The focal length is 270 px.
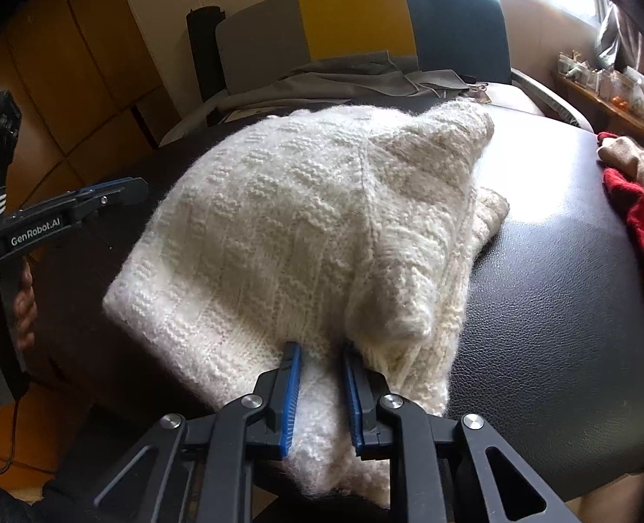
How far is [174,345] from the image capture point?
123mm

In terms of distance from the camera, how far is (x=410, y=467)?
47mm

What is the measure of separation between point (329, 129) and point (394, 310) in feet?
0.397

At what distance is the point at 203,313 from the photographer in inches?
5.24

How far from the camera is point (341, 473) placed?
83mm

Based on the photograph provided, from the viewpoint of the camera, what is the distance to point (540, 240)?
0.550 ft

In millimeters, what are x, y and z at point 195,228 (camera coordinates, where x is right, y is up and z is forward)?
(-76, 21, 148)

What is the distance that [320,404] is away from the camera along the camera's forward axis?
9.9 cm

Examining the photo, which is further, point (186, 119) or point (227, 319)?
point (186, 119)

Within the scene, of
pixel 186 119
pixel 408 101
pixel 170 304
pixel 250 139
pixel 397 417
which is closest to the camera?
pixel 397 417

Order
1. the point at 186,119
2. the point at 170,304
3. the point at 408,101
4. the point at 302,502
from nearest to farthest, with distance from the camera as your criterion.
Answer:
the point at 302,502 < the point at 170,304 < the point at 408,101 < the point at 186,119

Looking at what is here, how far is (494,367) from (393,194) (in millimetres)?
113

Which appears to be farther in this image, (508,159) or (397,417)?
(508,159)

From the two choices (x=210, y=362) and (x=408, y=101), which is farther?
(x=408, y=101)

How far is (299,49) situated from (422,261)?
1.050 meters

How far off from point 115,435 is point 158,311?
0.134 metres

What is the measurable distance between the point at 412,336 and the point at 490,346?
0.275 ft

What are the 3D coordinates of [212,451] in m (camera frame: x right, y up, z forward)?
(-0.028, -0.047, 0.050)

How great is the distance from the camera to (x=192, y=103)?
48.83 inches

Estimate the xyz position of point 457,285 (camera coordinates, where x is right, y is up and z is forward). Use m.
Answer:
(0.064, -0.010, 0.115)

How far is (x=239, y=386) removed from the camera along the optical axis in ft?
0.362

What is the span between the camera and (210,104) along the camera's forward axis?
851 mm

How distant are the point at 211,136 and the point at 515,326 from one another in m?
0.573
